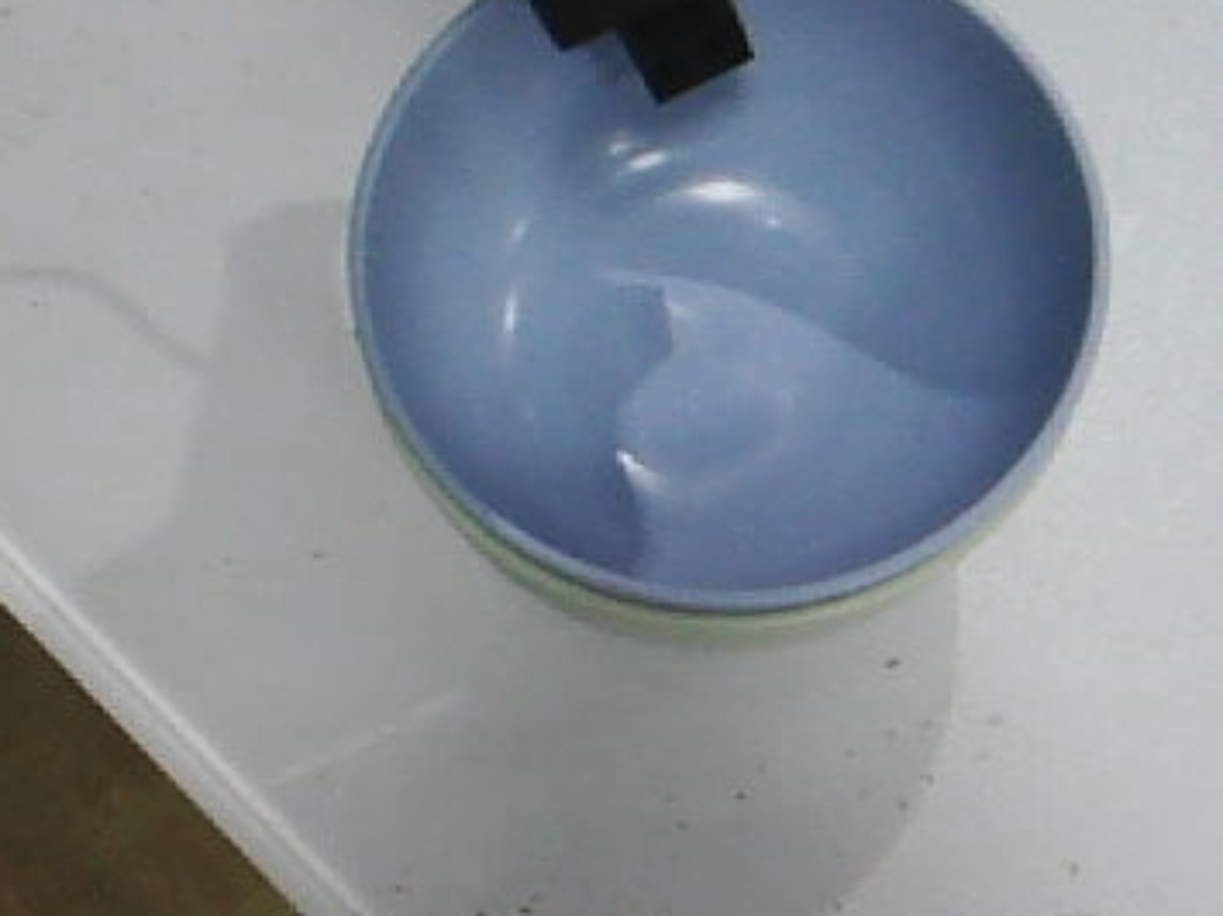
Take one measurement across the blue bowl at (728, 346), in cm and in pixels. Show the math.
Real size ≈ 13.4 cm
Edge pixels: (372, 381), (1083, 174)
Size in the image = √((1083 - 372)² + (381 - 174)²) = 741 px
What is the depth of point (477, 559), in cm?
36.1
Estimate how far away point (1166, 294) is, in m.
0.386
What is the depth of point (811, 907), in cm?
33.2
